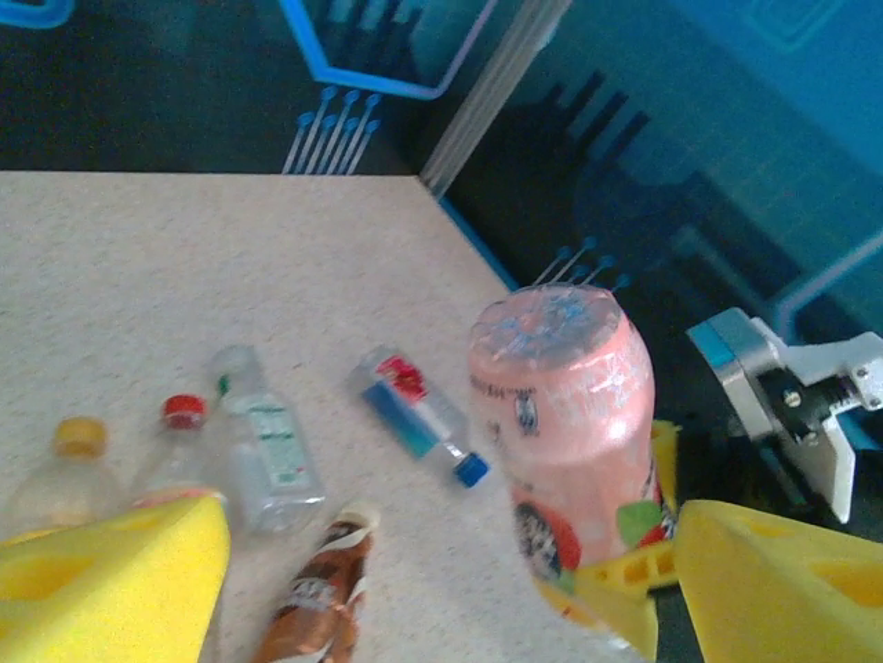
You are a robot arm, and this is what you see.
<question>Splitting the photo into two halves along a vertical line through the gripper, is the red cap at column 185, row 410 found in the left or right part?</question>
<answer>Left.</answer>
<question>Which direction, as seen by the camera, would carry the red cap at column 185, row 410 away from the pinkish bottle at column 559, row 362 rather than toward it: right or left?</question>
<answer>Left.</answer>
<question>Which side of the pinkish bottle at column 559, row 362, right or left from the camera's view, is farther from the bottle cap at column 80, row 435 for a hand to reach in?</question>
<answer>Right.</answer>
